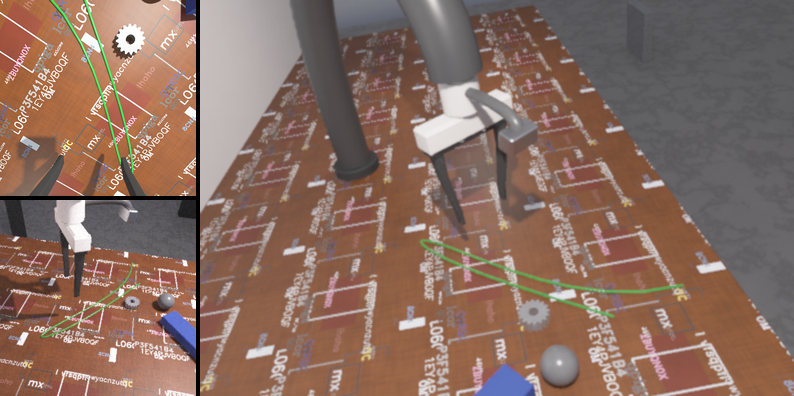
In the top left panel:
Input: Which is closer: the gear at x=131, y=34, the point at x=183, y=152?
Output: gear at x=131, y=34
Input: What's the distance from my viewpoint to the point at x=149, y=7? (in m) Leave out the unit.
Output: 0.196
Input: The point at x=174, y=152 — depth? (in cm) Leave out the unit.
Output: 24.4
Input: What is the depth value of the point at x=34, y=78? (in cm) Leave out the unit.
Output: 22.3
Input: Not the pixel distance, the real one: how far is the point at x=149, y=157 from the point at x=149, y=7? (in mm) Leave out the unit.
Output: 240
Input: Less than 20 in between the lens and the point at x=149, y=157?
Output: Yes
